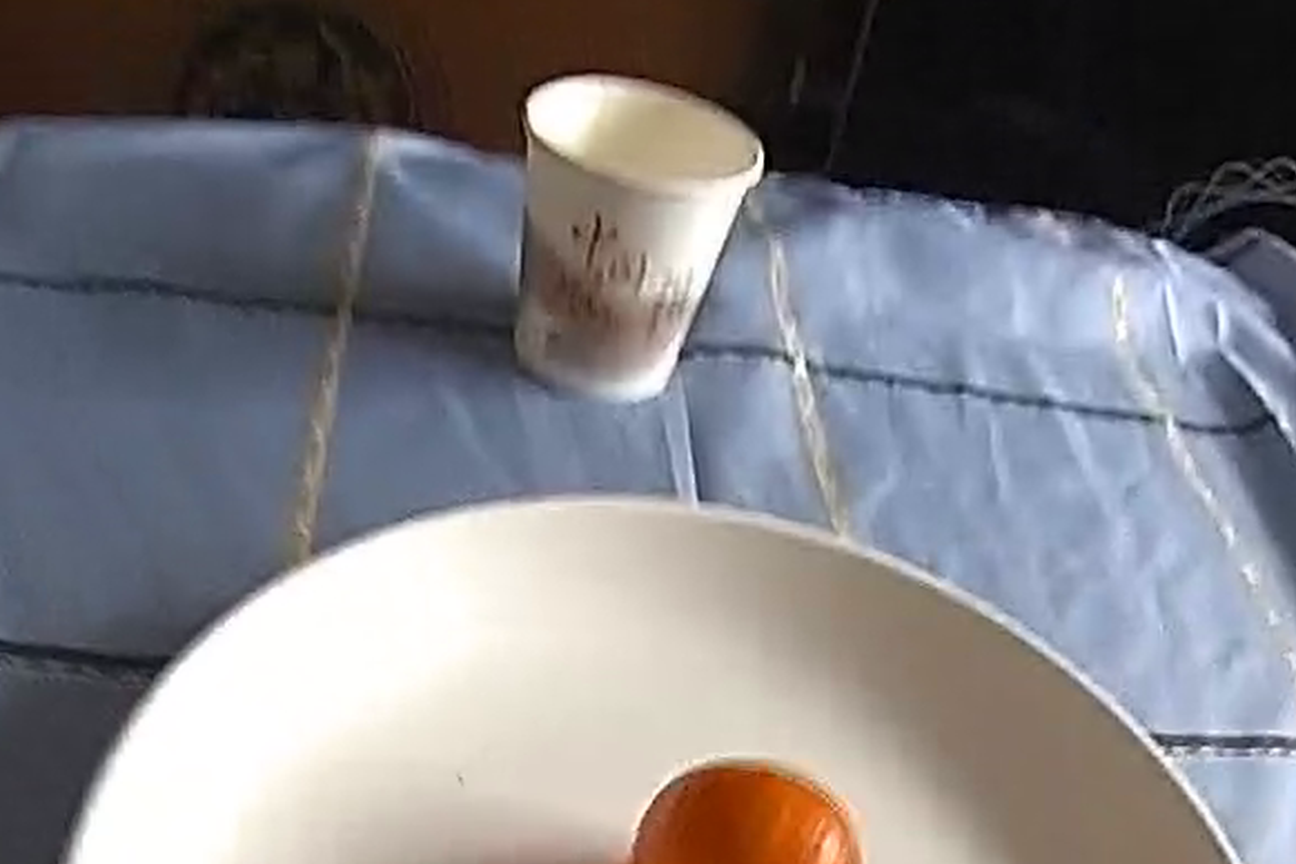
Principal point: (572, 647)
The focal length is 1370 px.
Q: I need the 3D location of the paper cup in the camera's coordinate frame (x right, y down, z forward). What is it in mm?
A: (21, -126, 372)
